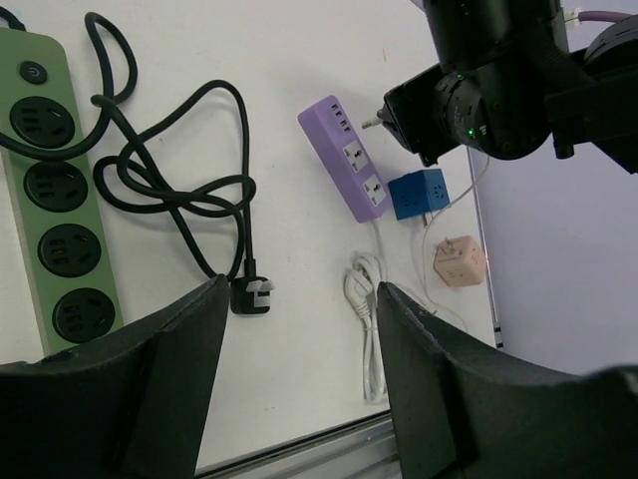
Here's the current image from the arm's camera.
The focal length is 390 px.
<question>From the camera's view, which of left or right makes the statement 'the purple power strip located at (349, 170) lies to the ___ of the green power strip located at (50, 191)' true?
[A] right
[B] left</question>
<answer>A</answer>
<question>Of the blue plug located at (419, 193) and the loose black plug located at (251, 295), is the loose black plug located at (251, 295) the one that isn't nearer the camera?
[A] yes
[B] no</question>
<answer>B</answer>
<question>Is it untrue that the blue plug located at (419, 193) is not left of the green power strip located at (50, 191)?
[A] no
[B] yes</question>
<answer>A</answer>
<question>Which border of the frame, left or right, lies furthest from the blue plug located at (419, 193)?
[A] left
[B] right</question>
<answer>A</answer>
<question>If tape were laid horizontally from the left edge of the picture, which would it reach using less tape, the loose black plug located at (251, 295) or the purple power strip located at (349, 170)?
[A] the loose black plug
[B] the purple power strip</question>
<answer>A</answer>
